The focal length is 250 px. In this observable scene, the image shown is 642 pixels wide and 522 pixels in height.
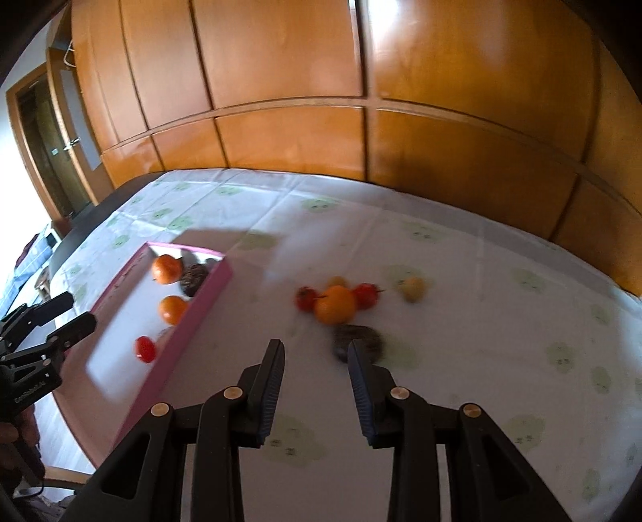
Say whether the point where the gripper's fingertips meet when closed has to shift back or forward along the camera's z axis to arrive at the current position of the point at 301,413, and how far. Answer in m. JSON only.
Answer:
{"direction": "forward", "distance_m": 0.063}

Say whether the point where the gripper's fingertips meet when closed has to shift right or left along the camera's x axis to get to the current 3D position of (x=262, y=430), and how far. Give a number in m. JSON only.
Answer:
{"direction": "left", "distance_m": 0.018}

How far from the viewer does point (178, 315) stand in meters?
0.236

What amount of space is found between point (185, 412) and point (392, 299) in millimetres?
234

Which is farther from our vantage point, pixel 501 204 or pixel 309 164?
pixel 309 164

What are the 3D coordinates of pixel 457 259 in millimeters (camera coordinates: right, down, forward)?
(188, -28, 289)

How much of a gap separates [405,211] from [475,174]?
0.471 feet

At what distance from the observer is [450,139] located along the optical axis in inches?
11.79

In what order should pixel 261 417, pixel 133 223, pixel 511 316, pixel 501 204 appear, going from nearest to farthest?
pixel 261 417
pixel 511 316
pixel 501 204
pixel 133 223

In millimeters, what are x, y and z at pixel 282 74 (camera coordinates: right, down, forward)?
(-61, -378, 333)

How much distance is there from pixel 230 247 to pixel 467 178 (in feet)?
1.299

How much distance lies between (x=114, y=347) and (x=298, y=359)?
0.826ft

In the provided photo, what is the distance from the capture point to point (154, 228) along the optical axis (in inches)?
16.41

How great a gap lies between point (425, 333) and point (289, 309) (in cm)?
14.5

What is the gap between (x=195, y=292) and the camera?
10.54 inches

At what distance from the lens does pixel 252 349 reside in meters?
0.234

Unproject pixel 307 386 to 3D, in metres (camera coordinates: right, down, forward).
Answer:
(-0.007, 0.095, 0.208)

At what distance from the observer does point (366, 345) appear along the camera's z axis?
202mm

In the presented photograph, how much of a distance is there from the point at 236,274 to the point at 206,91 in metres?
0.484

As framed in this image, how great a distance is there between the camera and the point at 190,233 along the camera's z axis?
14.85 inches

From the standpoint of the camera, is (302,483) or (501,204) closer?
(302,483)

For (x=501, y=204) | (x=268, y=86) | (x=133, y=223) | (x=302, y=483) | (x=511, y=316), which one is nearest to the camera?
(x=302, y=483)

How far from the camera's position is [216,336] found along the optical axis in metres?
0.246

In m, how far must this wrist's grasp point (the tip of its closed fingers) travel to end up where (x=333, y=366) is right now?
0.101

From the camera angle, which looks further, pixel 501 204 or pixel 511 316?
pixel 501 204

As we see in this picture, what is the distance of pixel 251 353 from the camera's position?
232mm

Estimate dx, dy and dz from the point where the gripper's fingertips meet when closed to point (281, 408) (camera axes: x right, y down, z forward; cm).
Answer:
(-3.1, 7.6, 6.7)
